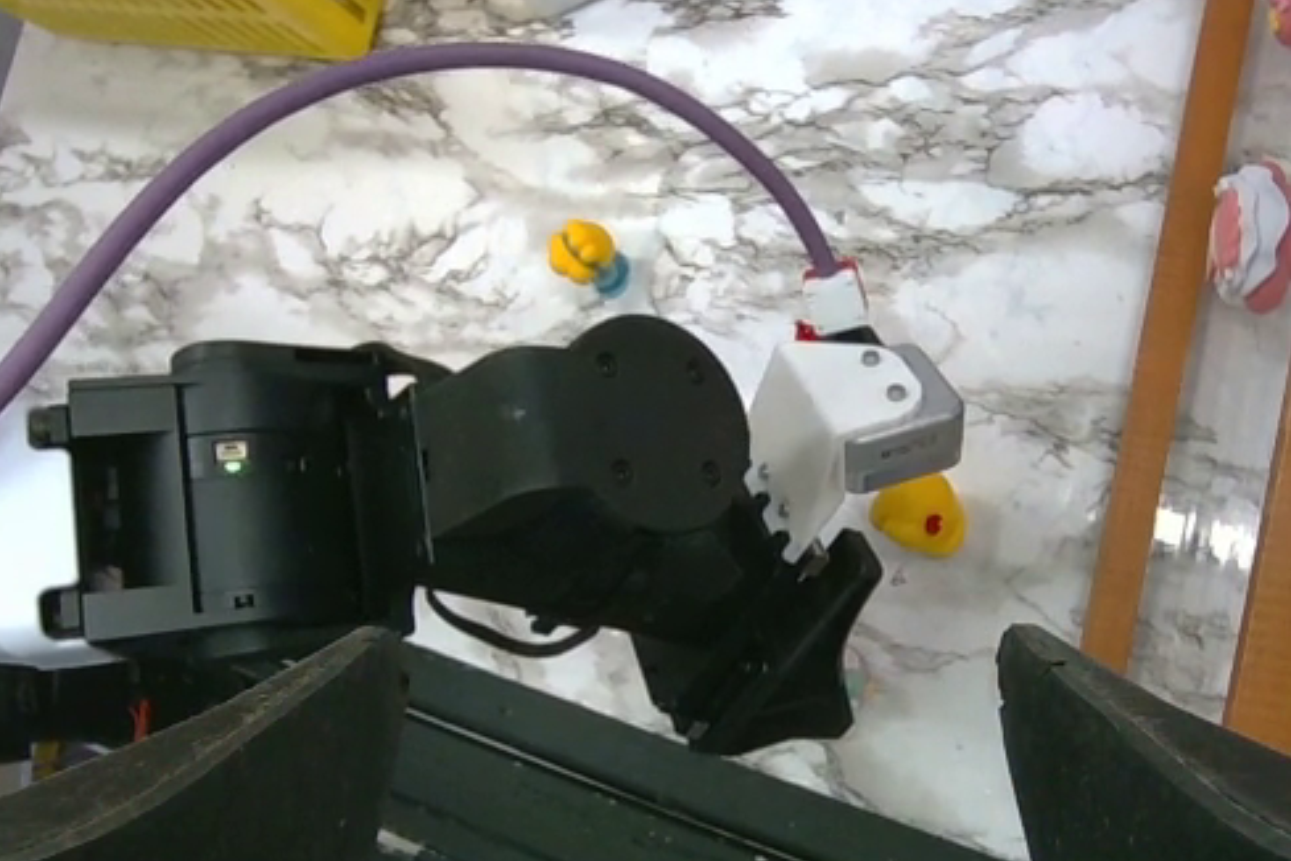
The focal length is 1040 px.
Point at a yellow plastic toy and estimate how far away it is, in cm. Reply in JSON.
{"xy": [922, 516], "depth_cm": 43.9}
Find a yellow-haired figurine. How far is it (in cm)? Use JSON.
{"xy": [582, 252], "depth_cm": 50.7}
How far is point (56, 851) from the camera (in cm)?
7.4
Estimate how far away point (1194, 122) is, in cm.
45.5
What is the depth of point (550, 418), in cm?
24.1
